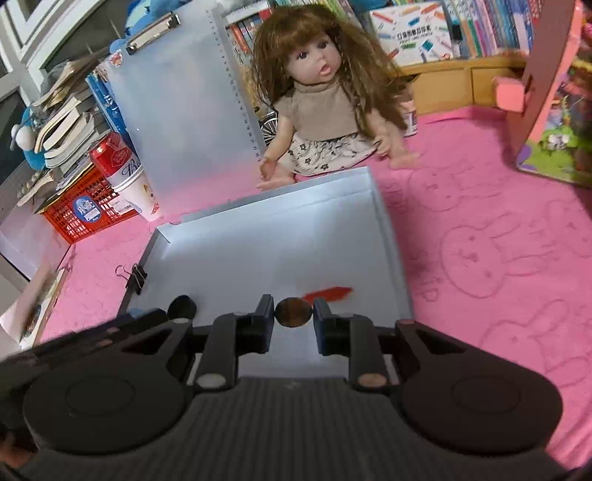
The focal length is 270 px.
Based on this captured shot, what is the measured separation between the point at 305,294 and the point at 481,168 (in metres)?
0.256

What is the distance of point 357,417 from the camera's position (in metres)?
0.044

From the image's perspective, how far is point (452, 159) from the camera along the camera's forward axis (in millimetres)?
298

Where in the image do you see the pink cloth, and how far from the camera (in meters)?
(499,241), 0.204 meters

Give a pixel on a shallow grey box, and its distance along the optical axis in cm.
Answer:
(392, 236), 21.7 cm

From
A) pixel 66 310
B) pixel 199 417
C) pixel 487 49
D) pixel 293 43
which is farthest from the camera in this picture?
pixel 66 310

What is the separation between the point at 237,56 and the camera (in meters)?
0.319

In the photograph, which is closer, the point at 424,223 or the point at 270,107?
the point at 424,223

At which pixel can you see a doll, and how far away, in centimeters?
(322, 99), 31.4 centimeters

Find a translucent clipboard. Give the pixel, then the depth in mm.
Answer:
[177,110], 366 mm

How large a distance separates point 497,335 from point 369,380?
0.567ft

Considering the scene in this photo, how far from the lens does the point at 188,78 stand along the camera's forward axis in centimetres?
33.9

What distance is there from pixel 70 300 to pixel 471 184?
678 millimetres

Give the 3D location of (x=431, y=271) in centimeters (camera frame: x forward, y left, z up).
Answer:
(21.5, -12.0, -3.1)

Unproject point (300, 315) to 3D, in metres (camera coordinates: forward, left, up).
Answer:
(0.133, -0.004, -0.040)

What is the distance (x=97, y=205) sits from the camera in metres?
0.511

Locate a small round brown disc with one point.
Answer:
(293, 313)

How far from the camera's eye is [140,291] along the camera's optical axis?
307 millimetres

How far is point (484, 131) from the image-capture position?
0.311m

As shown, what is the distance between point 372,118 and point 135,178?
38.0 centimetres

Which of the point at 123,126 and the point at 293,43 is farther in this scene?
the point at 123,126

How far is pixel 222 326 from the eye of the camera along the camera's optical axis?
0.085 metres
